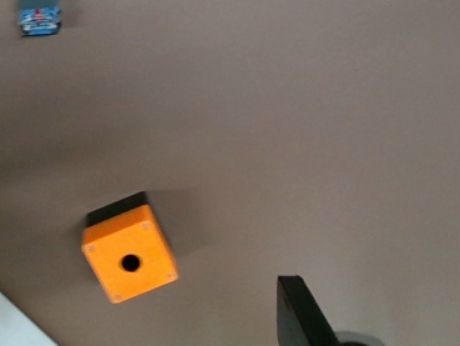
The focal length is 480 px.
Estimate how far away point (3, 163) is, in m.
0.507
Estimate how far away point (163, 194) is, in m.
0.535
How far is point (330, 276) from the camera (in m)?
0.591
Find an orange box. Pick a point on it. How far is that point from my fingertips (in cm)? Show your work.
Where the fingertips would meet: pixel (135, 285), depth ≈ 16.4 cm
Orange box: pixel (124, 244), depth ≈ 47.9 cm
Forward = object depth - fingertip depth = 47.9 - 16.4 = 31.5 cm
Right of the fingertips ≈ -3.2 cm
Down from the fingertips ≈ 7.4 cm
Straight-line distance = √(forward² + right² + down²) = √(31.5² + (-3.2)² + 7.4²) = 32.5 cm
